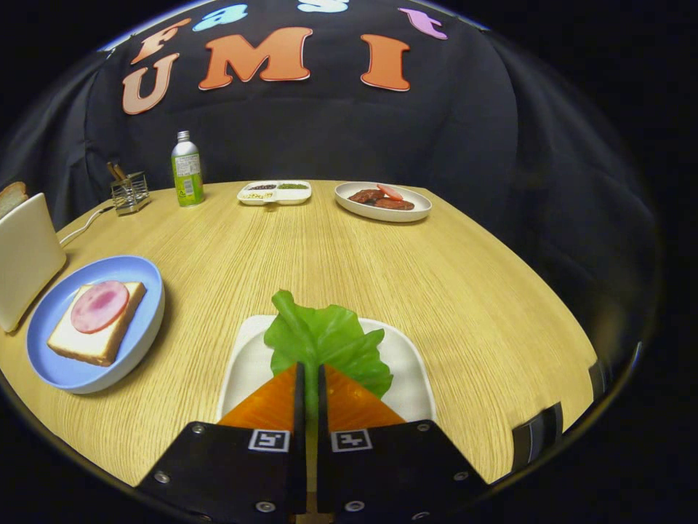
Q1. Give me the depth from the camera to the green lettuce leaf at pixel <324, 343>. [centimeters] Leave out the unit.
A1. 15.9

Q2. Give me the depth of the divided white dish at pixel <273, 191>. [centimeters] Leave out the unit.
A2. 50.6

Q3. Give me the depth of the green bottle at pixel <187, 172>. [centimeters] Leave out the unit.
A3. 40.1

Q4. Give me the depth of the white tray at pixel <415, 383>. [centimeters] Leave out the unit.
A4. 14.8

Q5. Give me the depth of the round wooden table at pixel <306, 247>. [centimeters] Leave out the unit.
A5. 32.1

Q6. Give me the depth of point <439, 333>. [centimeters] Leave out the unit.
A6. 20.0

